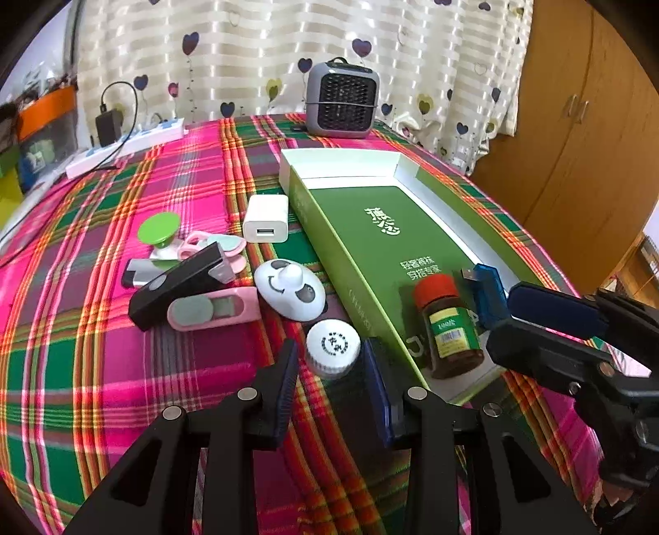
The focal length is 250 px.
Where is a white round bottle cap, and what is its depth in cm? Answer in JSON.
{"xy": [333, 345], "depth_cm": 11.5}
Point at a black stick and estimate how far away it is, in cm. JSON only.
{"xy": [177, 283], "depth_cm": 11.4}
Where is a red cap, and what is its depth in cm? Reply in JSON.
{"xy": [436, 290], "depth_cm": 13.5}
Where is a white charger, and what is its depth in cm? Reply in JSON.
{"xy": [265, 217], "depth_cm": 17.3}
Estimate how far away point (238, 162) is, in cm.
27.4
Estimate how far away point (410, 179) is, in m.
0.265
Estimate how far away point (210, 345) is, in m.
0.126
